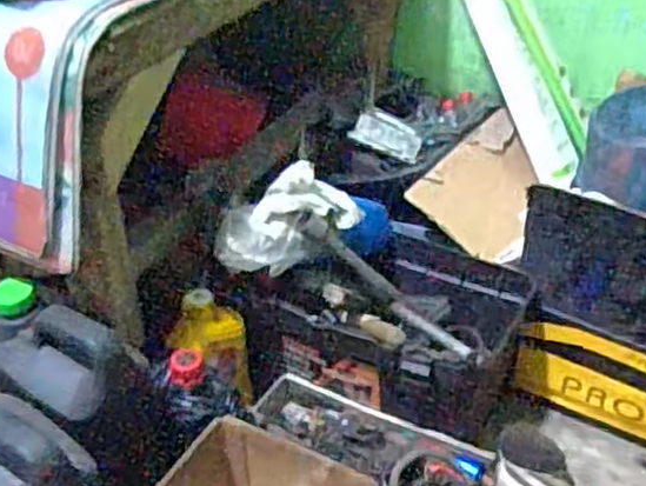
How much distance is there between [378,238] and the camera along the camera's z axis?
3.597 ft

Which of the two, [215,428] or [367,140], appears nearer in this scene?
[215,428]

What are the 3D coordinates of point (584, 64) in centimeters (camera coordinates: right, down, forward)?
(38.7, -26.7, 119.1)

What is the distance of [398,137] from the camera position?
1.183m

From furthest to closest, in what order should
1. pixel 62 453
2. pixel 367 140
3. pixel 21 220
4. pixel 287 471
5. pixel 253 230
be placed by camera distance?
pixel 367 140
pixel 253 230
pixel 287 471
pixel 21 220
pixel 62 453

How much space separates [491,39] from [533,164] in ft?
0.619

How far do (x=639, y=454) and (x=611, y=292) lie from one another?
0.242 meters

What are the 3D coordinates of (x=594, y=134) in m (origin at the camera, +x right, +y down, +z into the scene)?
(0.368, -0.148, 1.091)

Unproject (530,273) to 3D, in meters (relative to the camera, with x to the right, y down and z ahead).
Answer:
(0.257, 0.038, 0.999)

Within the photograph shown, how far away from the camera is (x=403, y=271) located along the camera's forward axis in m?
1.093

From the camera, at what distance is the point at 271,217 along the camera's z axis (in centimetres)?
92.1

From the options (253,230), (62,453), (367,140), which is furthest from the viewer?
(367,140)

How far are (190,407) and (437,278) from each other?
387 mm

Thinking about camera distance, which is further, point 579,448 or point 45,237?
point 579,448

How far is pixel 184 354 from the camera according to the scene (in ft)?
2.899

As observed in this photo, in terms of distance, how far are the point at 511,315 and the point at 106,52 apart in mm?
607

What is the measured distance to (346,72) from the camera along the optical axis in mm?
1212

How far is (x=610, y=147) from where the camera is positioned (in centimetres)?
106.9

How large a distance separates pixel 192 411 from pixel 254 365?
19.1 cm

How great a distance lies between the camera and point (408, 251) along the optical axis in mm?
1096

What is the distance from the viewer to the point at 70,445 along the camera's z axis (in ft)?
2.271

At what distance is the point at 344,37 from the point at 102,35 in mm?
550

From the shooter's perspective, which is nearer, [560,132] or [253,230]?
[253,230]
